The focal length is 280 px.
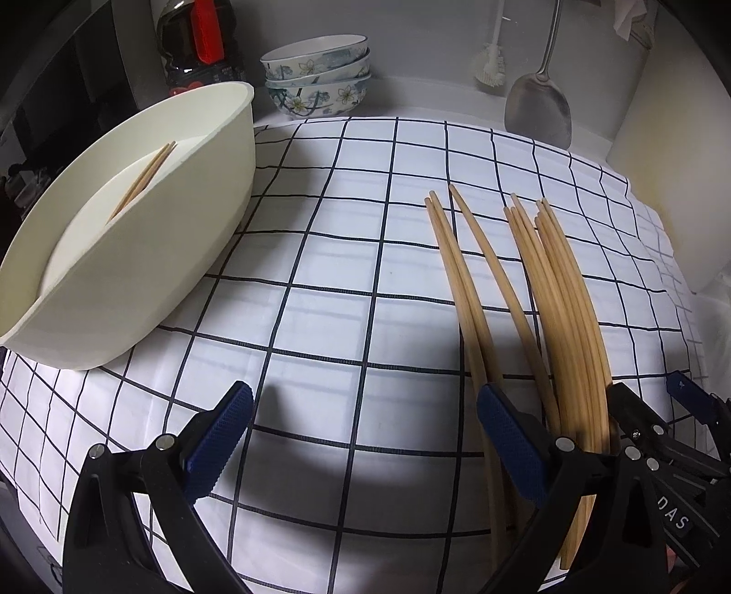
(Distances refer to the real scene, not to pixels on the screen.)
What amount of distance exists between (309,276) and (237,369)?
0.213ft

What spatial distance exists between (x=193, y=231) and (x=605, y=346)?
0.819ft

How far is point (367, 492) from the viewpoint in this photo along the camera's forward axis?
0.326 ft

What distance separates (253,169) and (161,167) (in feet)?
0.422

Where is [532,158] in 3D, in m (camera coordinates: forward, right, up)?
(0.214, 0.164, 0.145)

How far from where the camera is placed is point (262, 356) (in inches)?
5.14

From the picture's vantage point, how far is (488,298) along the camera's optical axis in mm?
149

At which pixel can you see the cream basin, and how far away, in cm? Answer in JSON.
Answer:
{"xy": [151, 256], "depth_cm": 9.6}

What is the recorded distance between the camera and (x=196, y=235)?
0.119m

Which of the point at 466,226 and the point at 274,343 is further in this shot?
the point at 466,226

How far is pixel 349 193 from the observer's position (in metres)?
0.194

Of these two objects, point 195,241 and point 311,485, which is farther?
point 195,241

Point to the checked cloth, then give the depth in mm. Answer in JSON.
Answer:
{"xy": [329, 283], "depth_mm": 153}

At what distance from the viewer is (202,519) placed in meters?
0.084

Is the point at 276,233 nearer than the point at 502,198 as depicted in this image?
Yes

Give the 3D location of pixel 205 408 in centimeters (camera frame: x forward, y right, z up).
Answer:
(11.4, -7.8, -5.0)

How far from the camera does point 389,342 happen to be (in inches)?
5.36

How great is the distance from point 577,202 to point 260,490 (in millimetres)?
330

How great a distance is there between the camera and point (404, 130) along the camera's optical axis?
22.1 centimetres
